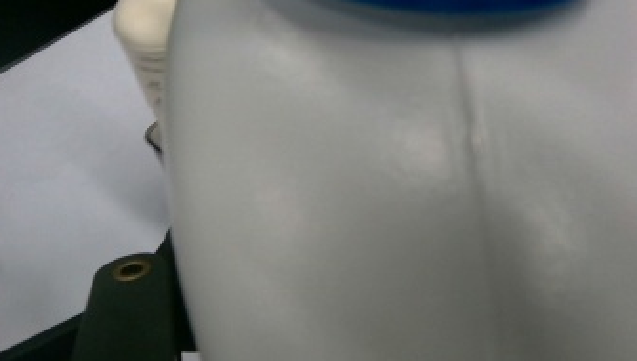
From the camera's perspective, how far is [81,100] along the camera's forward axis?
0.42 meters

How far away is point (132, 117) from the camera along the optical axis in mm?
407

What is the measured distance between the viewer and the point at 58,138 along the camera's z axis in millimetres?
392

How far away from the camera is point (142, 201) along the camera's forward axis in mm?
353

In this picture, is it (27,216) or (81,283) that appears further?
(27,216)

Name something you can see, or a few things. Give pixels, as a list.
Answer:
- bottle [430, 190]

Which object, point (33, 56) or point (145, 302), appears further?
point (33, 56)

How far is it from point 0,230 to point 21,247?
0.03m

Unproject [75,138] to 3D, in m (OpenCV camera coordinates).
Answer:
(-0.232, -0.040, 0.392)

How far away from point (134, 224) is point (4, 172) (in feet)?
0.46

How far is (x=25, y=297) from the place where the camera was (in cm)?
30.9

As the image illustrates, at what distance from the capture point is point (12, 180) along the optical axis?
1.196ft

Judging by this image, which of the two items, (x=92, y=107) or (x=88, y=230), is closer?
(x=88, y=230)

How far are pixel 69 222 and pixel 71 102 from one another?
14.5 centimetres

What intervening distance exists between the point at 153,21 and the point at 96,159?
219 mm

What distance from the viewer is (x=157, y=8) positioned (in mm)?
206

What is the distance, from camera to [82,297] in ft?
1.02

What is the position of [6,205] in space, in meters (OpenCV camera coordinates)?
(-0.266, 0.021, 0.351)
